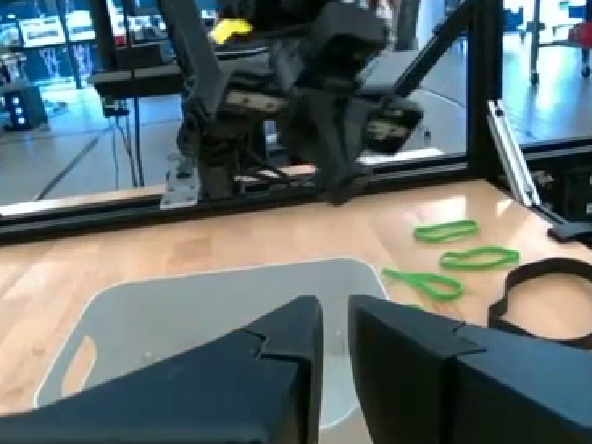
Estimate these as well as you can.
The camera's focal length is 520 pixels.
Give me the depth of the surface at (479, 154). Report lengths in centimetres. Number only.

71.3

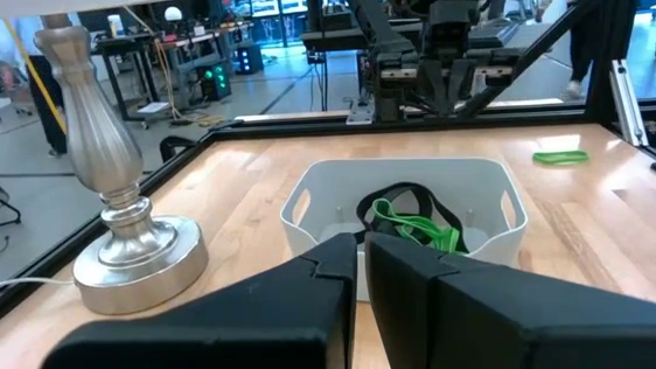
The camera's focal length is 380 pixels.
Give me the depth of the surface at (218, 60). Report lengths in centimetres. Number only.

405.2

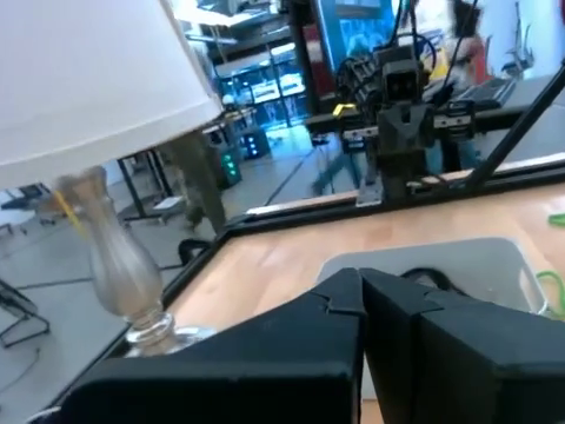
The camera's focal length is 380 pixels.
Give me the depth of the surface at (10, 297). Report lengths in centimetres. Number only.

265.4

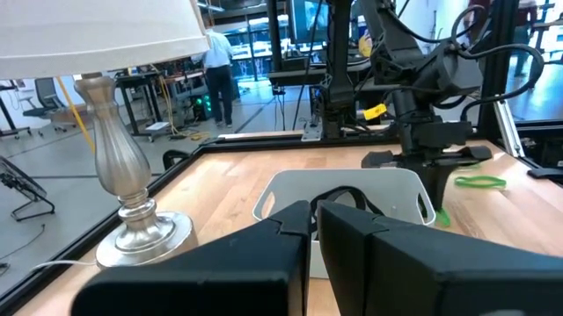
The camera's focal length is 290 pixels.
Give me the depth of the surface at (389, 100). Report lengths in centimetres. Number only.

47.3

